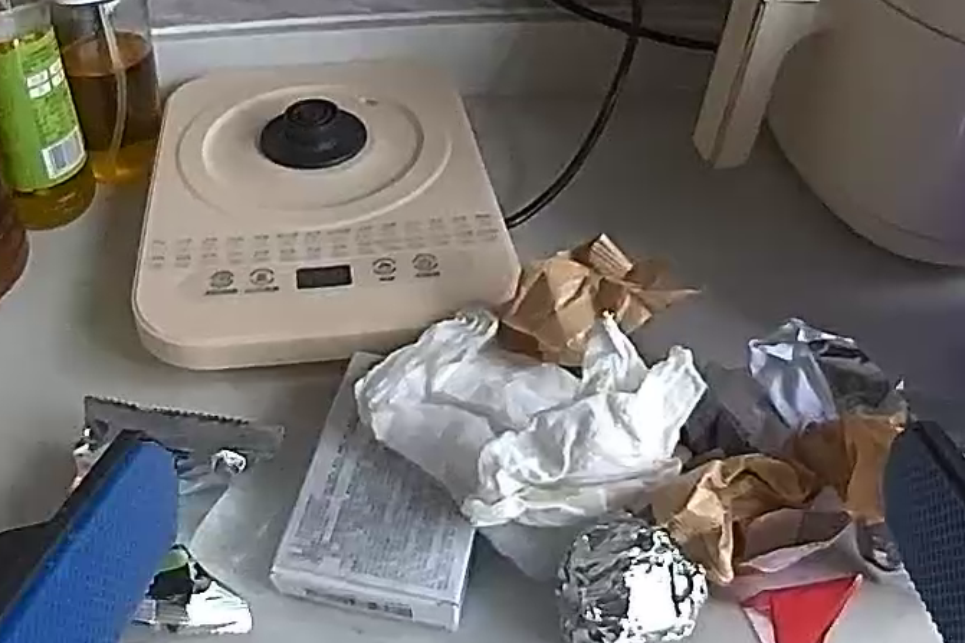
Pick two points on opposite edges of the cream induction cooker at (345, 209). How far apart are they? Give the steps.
Physical size: about 17.0 cm
Edge pixels: (144, 227), (494, 196)
Size in pixels = sqrt((494 - 144)^2 + (227 - 196)^2) = 351 px
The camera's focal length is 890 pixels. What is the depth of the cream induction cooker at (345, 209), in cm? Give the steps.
Depth = focal length * physical size / size in pixels = 890 * 17.0 / 351 = 43.1 cm
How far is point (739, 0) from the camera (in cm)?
44.6
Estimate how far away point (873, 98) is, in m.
0.430
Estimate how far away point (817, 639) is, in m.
0.276
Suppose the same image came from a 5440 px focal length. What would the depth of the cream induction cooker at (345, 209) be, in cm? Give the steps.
Depth = focal length * physical size / size in pixels = 5440 * 17.0 / 351 = 263.5 cm
